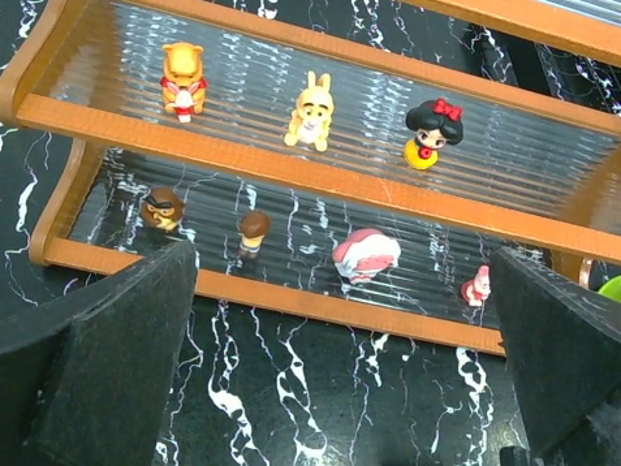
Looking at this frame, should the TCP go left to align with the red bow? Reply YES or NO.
NO
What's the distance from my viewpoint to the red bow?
Maybe 32.9 centimetres.
